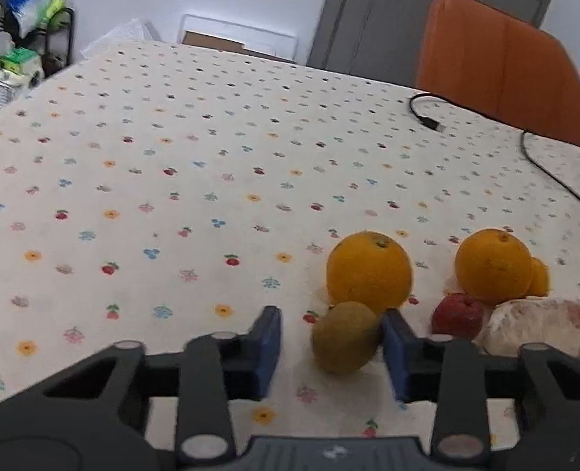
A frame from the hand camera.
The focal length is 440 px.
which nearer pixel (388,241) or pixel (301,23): pixel (388,241)
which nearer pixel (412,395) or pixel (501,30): pixel (412,395)
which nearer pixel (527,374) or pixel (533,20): pixel (527,374)
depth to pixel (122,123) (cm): 29.0
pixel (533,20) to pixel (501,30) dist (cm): 118.2
